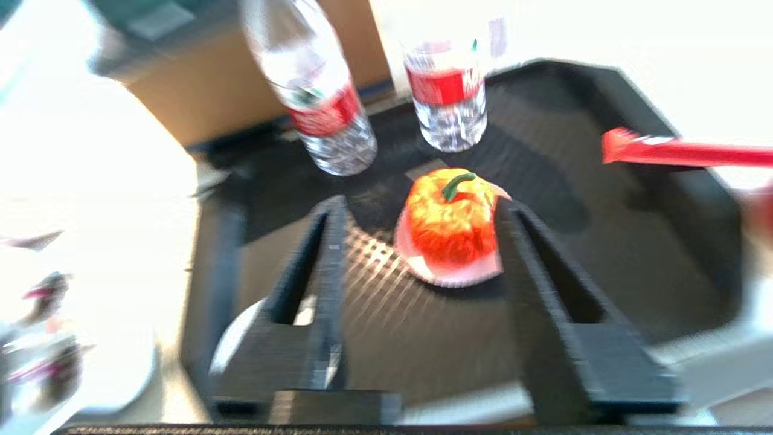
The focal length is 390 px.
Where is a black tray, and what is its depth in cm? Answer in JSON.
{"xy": [633, 241], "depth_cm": 30.9}
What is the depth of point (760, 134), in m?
0.32
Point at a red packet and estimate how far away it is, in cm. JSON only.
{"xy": [682, 153], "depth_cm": 28.5}
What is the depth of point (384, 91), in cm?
47.0
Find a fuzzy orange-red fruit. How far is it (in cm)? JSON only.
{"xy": [450, 221], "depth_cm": 29.8}
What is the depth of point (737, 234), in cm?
27.1
